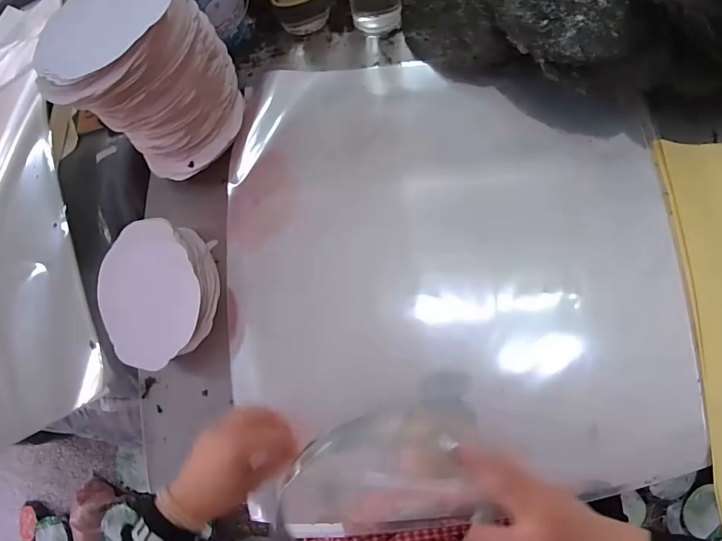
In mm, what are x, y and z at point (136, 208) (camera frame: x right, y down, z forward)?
(-305, -78, 578)

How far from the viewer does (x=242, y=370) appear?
506 millimetres

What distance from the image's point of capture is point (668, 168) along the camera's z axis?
46.3 centimetres

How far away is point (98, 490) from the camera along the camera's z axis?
52.26 inches

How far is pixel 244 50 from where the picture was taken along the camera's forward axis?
61.0 centimetres

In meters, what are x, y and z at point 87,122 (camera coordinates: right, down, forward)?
(-0.427, -0.212, 0.607)

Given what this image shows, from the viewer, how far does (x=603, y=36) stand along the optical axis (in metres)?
0.448

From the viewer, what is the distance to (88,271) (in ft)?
1.822

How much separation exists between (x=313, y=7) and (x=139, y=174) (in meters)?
0.333

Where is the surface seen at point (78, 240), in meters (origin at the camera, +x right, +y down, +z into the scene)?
(-0.394, -0.036, 0.565)

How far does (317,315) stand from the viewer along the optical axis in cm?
51.5

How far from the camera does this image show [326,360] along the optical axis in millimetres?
505

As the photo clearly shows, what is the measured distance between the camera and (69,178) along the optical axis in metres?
0.590

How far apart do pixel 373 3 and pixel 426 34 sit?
8.4cm

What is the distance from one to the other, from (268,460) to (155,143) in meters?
0.361
